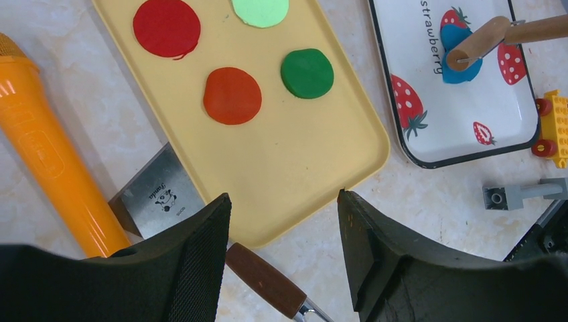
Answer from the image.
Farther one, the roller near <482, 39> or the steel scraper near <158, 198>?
The roller
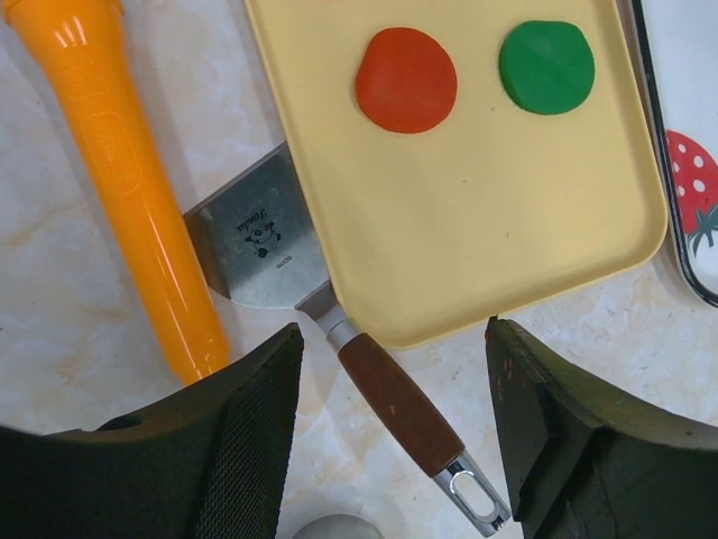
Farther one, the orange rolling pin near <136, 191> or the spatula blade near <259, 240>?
The spatula blade
